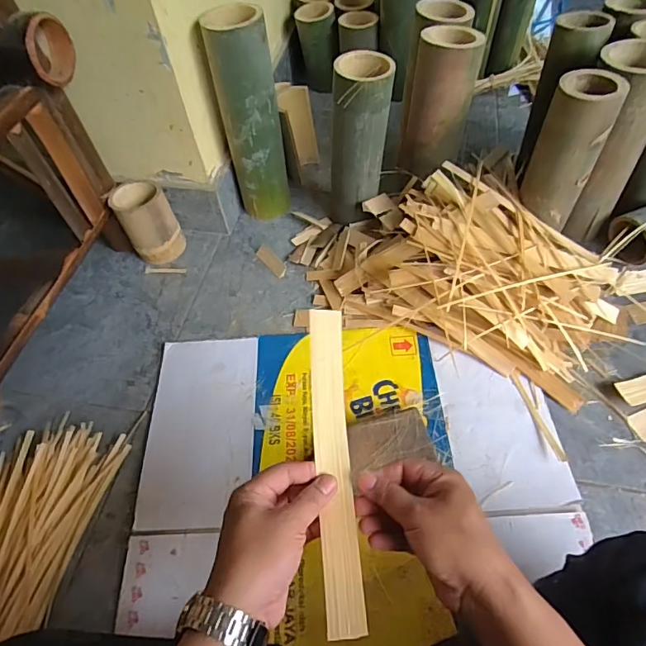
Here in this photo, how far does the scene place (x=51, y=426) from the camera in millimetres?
643

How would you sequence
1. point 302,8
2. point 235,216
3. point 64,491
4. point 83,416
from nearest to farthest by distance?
point 64,491
point 83,416
point 235,216
point 302,8

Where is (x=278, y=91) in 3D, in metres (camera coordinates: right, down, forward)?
(-0.080, -0.420, 0.851)

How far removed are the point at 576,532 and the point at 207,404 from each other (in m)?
0.49

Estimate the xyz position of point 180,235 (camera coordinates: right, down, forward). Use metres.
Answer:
(-0.254, -0.156, 0.837)

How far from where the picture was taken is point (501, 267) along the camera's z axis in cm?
68.1

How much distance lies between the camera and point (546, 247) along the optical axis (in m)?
0.69

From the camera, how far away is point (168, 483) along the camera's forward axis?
1.964 ft

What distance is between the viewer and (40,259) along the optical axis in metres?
0.77

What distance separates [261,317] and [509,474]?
1.387 feet

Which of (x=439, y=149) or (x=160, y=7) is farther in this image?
(x=439, y=149)

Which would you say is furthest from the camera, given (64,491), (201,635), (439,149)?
(439,149)

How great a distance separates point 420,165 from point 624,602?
2.133 feet

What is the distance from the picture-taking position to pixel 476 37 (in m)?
0.68

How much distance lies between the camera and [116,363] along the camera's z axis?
0.72 metres

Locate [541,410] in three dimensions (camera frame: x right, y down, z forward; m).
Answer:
(0.291, 0.117, 0.624)

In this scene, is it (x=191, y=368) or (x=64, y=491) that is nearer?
(x=64, y=491)

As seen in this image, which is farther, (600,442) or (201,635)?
(600,442)

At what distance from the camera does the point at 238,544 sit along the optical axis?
13.81 inches

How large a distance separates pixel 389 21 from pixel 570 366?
78.7cm

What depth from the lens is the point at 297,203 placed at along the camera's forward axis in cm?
91.9

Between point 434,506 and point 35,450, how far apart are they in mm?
530

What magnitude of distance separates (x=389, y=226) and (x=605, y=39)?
403 millimetres
